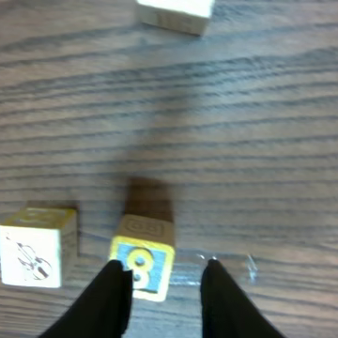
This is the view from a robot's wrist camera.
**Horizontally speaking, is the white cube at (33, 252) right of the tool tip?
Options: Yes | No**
No

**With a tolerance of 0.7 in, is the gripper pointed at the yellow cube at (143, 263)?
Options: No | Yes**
No

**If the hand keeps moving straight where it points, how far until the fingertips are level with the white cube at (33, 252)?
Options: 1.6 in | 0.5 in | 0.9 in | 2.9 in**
1.6 in

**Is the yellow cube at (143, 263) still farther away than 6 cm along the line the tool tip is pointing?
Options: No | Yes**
No

